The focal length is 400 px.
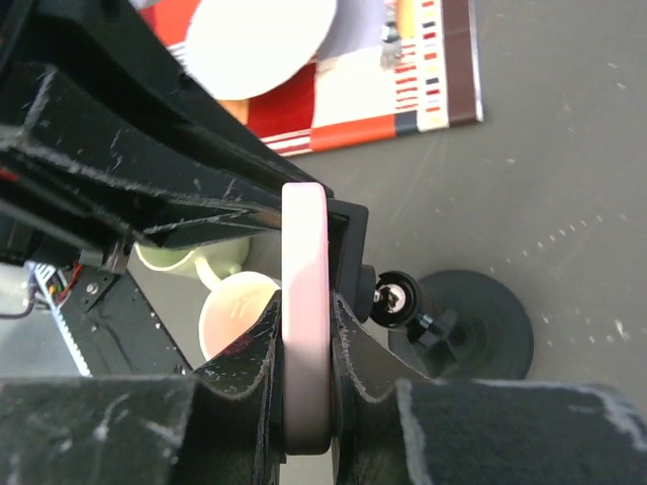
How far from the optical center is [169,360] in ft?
1.474

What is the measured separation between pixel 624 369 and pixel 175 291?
1.445 ft

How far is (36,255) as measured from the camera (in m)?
0.490

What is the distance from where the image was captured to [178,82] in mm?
131

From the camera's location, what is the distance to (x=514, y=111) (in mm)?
365

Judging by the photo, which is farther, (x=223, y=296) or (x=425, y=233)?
(x=425, y=233)

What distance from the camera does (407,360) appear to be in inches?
13.38

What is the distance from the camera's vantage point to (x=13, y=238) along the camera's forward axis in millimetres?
442

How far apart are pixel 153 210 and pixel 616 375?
0.333 m

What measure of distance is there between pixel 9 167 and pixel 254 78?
418 millimetres

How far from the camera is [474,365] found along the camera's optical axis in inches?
12.50

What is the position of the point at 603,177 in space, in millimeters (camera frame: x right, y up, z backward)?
(231, 57, -324)

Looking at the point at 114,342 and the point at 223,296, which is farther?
the point at 114,342

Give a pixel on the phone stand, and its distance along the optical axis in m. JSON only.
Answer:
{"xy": [470, 322], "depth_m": 0.325}

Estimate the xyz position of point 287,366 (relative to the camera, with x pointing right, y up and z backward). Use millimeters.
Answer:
(-9, -29, -94)

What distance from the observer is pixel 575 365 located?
30.1 centimetres

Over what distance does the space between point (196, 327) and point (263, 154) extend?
1.119 feet

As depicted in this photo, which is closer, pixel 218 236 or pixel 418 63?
pixel 218 236
